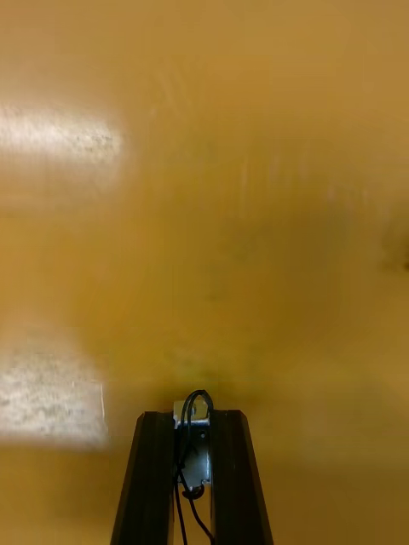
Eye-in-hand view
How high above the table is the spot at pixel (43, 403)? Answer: 0.0 cm.
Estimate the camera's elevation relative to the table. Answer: 9.3 cm.
